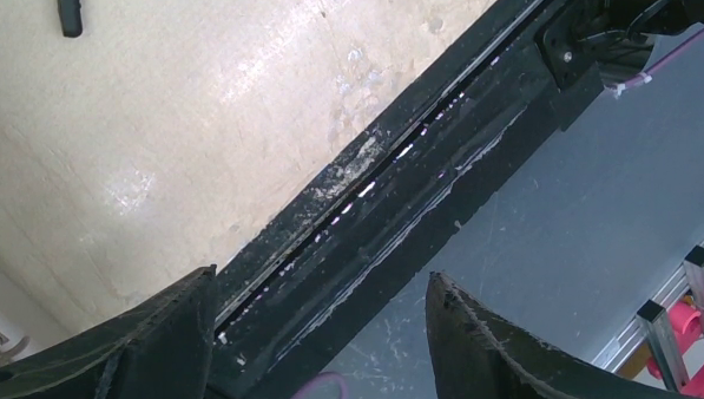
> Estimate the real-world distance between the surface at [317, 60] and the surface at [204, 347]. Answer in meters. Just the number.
0.269
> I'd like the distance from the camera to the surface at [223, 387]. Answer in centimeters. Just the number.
42.3
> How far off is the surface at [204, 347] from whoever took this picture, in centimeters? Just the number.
13.3
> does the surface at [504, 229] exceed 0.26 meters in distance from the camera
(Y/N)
Y
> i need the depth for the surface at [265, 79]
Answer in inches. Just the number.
13.8
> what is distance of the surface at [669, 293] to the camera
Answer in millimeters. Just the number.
767
